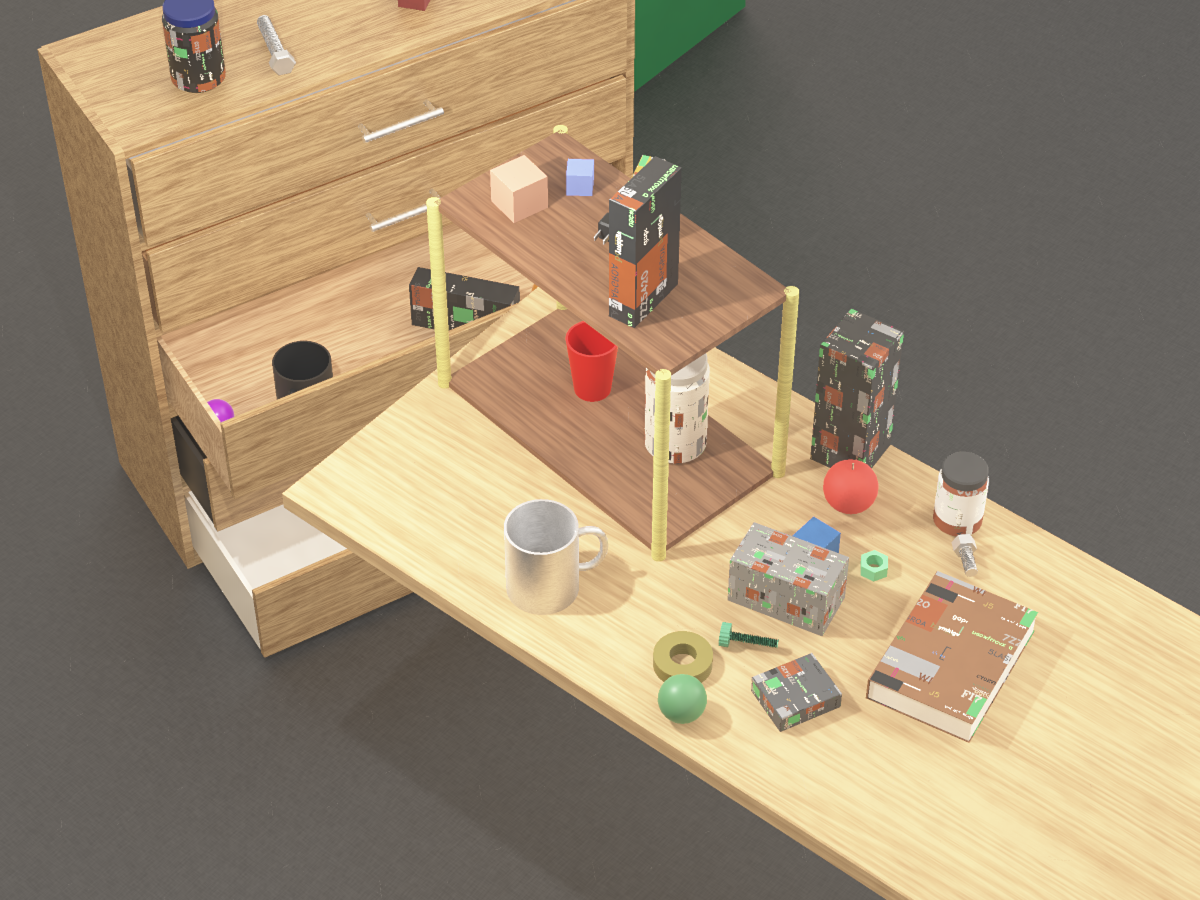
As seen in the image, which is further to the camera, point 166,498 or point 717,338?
point 166,498

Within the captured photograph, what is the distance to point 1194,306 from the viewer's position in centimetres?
443.6

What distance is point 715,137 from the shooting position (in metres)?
4.760

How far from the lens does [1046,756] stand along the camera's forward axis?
286.6cm

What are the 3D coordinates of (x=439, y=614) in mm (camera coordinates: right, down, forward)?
(-251, 257, 3945)

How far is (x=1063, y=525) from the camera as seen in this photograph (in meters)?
4.076

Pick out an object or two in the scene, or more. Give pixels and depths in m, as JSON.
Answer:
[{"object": "cube", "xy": [519, 188], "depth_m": 3.001}, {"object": "block", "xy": [580, 177], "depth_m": 3.047}]

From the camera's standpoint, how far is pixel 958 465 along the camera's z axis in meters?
3.047

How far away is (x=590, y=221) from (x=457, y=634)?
41.99 inches

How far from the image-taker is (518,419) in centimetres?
322.4

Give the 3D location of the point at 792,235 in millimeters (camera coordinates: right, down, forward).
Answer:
(349, -388, 4567)

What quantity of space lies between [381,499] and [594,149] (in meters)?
0.939

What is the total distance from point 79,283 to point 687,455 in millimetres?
1704

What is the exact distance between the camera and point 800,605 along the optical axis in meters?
2.967

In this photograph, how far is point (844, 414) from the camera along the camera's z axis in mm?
3099

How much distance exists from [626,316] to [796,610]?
0.405 metres

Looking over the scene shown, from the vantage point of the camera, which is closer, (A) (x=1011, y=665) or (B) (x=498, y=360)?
(A) (x=1011, y=665)

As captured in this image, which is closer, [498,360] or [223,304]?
[498,360]
